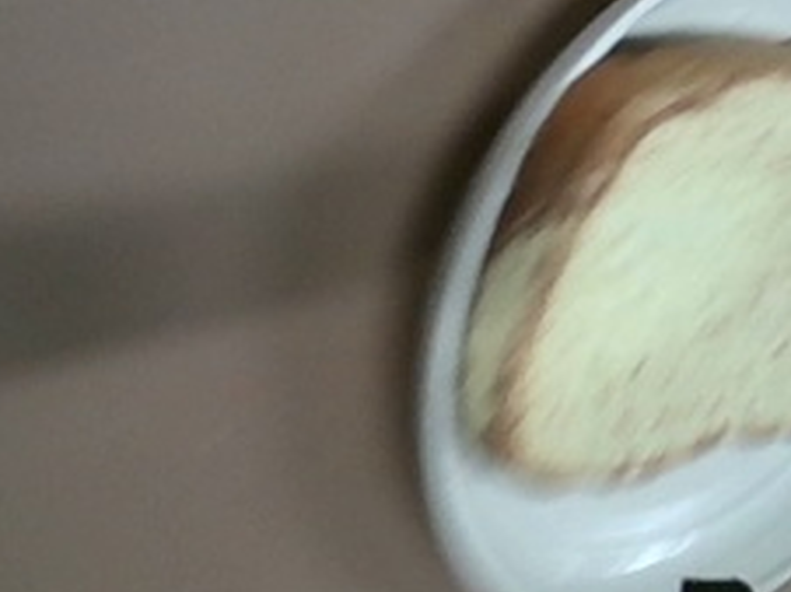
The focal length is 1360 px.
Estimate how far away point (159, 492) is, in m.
0.30
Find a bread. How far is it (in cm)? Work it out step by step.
Location: (701, 194)
Edges: (604, 478), (758, 42)
Apparent span = √((758 − 604)² + (478 − 42)²) = 462 px
True span ≈ 11.7 cm
Distance from the camera = focal length × true span / apparent span = 1360 × 11.7 / 462 = 34.4 cm
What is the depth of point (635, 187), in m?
0.31
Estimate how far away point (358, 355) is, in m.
0.32
